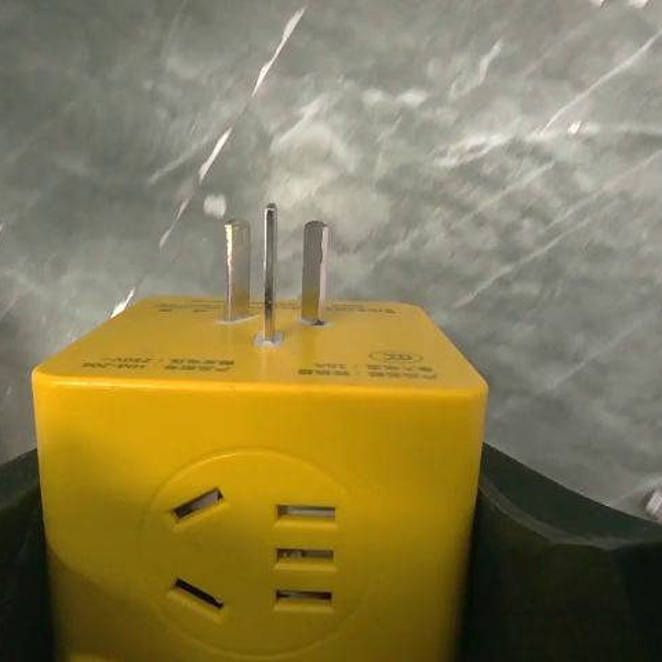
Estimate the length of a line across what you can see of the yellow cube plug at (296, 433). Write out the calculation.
Actual span ≈ 5.9 cm
Edge pixels: (36, 433), (483, 433)
Apparent span = 483 - 36 = 447 px
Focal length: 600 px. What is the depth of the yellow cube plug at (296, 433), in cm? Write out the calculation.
Depth = focal length * actual span / apparent span = 600 * 5.9 / 447 = 7.9 cm
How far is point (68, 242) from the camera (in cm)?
19.1
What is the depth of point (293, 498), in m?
0.079
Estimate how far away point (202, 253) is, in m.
0.185
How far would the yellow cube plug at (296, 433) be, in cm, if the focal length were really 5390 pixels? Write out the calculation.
Depth = focal length * actual span / apparent span = 5390 * 5.9 / 447 = 71.1 cm
